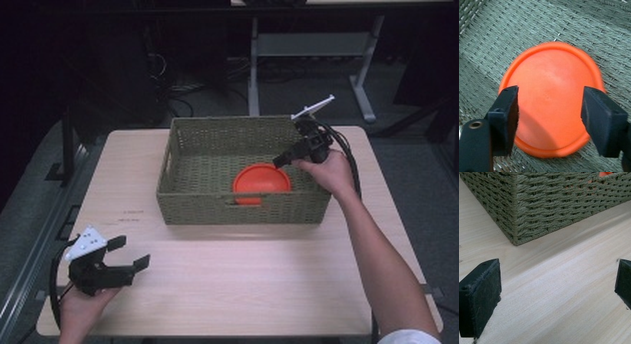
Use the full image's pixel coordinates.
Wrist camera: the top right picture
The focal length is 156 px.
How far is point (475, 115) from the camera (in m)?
0.244
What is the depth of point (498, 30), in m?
0.291
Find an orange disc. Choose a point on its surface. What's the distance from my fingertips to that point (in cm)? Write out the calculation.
Where the fingertips would meet: at (547, 95), depth ≈ 11.2 cm
Orange disc: at (551, 97), depth ≈ 21.1 cm
Forward = object depth − fingertip depth = 21.1 − 11.2 = 9.9 cm
Right of the fingertips ≈ 1.4 cm
Down from the fingertips ≈ 0.9 cm
Straight-line distance = √(forward² + right² + down²) = √(9.9² + 1.4² + 0.9²) = 10.0 cm
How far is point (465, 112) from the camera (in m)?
0.229
